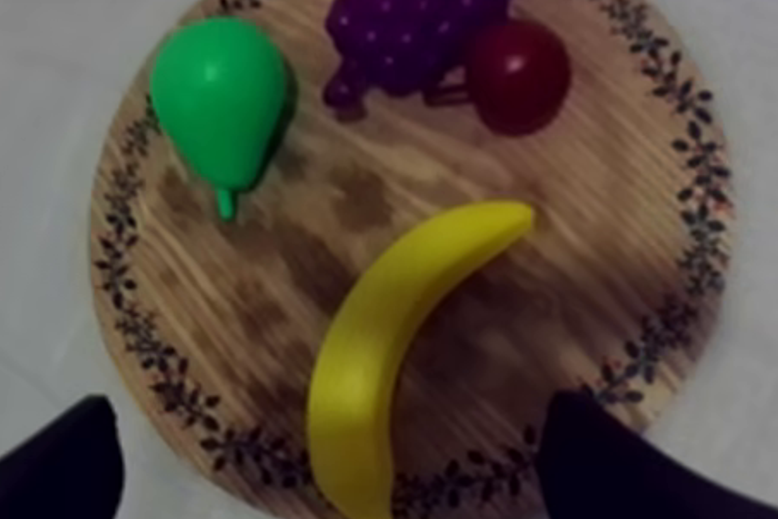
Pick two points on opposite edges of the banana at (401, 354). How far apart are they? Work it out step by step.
Physical span: about 12.6 cm
Edge pixels: (343, 513), (456, 208)
Span in pixels = sqrt((456 - 343)^2 + (513 - 208)^2) = 325 px
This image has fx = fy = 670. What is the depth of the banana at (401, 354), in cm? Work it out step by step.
Distance from the camera = focal length * physical span / span in pixels = 670 * 12.6 / 325 = 26.0 cm
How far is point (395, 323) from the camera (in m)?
0.249
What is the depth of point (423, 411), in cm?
27.1
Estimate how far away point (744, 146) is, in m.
0.261
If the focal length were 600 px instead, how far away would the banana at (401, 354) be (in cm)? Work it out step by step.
Distance from the camera = focal length * physical span / span in pixels = 600 * 12.6 / 325 = 23.3 cm
